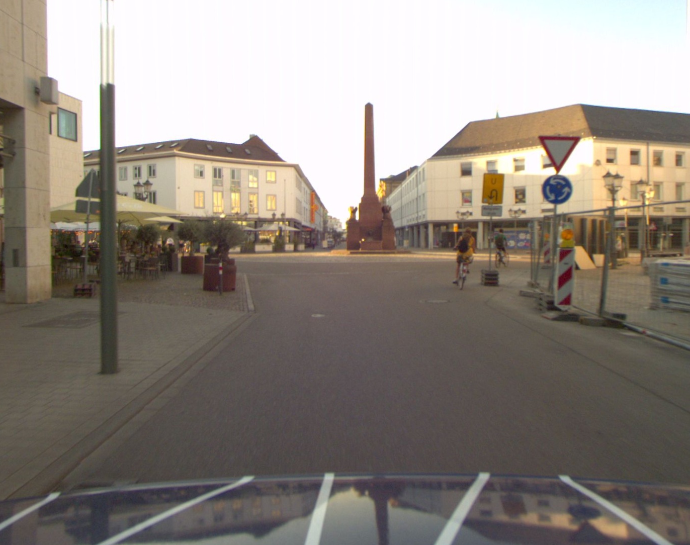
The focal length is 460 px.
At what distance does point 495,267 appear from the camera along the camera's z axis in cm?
2147

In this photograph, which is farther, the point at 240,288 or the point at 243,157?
the point at 243,157

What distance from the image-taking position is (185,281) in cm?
1703

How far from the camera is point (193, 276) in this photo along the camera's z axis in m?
19.1

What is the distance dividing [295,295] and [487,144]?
5081cm

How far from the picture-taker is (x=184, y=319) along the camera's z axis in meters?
9.11

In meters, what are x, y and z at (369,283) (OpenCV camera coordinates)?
(0.81, 0.33, 15.55)

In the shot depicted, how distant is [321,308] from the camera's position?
10.8 m

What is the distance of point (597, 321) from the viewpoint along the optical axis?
7.92 meters

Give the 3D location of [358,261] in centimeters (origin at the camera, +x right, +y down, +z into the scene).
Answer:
(74, -67, 2529)

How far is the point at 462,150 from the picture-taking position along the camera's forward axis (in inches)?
2278

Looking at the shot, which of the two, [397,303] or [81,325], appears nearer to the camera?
[81,325]

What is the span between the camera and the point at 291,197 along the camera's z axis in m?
59.1

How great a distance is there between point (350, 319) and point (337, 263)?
16445 mm

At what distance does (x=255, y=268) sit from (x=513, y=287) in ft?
44.6

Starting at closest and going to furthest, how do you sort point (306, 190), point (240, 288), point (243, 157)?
point (240, 288), point (243, 157), point (306, 190)

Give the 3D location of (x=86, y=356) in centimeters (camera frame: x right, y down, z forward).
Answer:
(-360, 116, 632)

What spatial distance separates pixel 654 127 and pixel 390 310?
57.8m

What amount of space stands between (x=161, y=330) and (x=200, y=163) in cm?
4841

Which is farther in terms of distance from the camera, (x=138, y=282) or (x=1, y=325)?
(x=138, y=282)

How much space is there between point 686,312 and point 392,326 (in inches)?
213

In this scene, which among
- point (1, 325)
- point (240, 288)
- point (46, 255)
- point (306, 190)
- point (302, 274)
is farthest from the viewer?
point (306, 190)

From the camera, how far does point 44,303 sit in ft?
33.8
